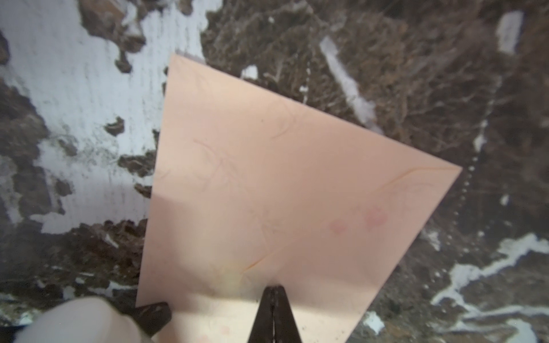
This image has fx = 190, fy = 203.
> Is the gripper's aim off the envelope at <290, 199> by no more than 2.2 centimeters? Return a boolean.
false
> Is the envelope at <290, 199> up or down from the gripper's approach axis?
up
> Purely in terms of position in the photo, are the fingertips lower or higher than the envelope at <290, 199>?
lower
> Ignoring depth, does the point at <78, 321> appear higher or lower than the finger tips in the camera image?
lower
